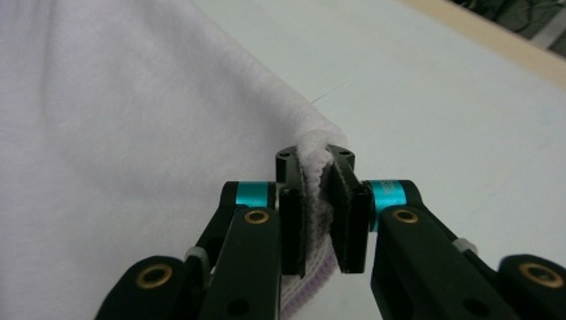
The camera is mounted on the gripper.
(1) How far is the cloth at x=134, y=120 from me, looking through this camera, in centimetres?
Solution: It's 21.6 centimetres away.
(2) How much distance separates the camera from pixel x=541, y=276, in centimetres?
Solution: Looks like 5.5 centimetres.
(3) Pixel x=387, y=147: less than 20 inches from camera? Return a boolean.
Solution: true
